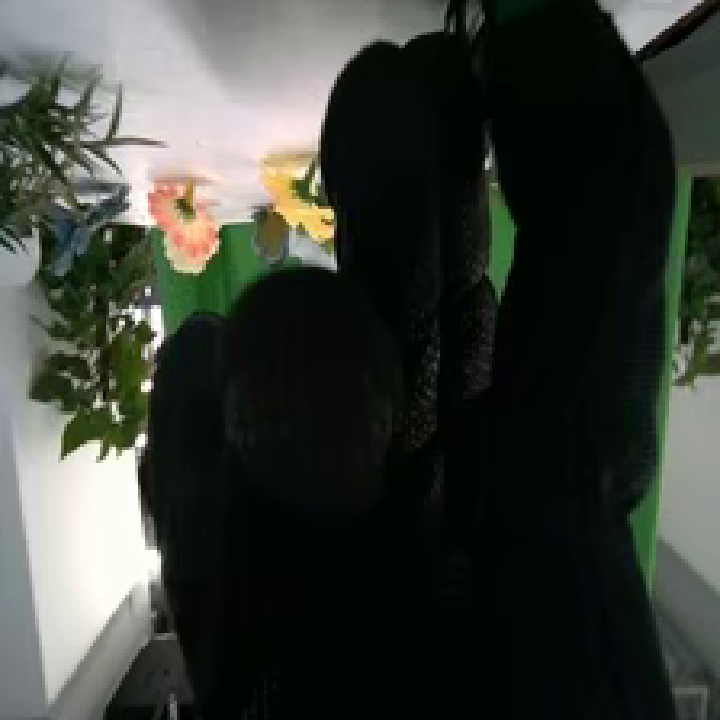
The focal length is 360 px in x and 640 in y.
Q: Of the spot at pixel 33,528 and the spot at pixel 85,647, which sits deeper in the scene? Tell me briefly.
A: the spot at pixel 85,647
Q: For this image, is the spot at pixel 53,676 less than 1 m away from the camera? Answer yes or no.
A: No
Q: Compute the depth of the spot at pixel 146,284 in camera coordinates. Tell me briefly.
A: Estimated at 2.62 m.
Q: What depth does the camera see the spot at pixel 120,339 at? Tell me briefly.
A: Roughly 2.62 m from the viewpoint.
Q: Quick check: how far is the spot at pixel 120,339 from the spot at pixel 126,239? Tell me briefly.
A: Roughly 0.41 m.
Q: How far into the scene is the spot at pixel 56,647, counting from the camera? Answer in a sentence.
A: It's about 2.50 m away.
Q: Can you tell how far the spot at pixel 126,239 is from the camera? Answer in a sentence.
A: It's about 2.55 m away.
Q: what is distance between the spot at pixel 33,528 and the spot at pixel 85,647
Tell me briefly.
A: Looks like 0.71 m.
